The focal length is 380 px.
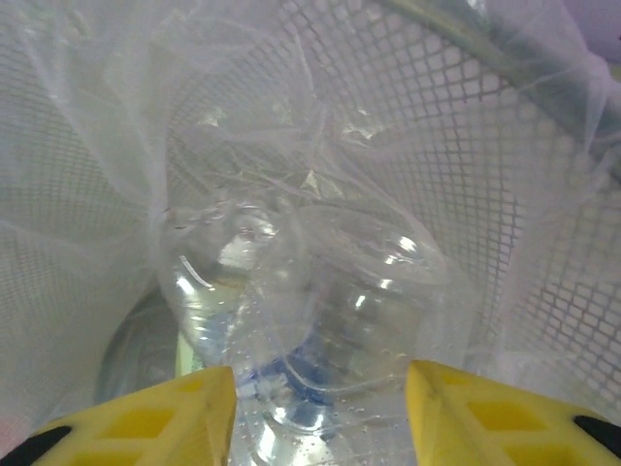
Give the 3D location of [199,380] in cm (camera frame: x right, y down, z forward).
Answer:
(-2.5, 3.2, 8.2)

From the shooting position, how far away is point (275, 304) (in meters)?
0.121

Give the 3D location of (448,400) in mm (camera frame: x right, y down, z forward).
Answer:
(25, 31, 69)

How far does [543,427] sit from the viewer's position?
61mm

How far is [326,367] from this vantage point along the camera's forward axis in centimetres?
11.5

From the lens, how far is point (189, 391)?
7.7cm

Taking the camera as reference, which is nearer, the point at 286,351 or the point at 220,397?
the point at 220,397

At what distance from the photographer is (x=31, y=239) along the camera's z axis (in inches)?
6.04

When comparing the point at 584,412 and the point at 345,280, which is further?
the point at 345,280

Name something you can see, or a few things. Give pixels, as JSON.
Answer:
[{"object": "clear bottle", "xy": [330, 319]}]

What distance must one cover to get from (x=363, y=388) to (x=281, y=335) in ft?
0.096

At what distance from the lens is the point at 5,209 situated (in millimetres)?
134

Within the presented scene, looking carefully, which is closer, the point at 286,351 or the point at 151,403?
the point at 151,403

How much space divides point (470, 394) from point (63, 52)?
0.116 m

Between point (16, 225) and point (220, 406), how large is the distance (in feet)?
0.388

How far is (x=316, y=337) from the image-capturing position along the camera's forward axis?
117mm

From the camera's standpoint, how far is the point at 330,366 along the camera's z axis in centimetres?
11.5
